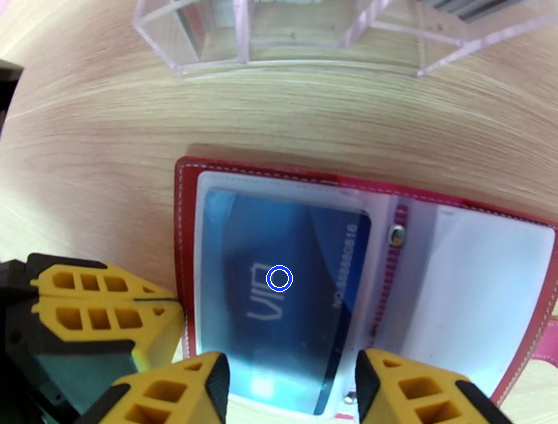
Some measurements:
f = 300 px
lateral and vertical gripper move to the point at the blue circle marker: left: 5 mm / up: 25 mm
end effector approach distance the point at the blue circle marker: 16 mm
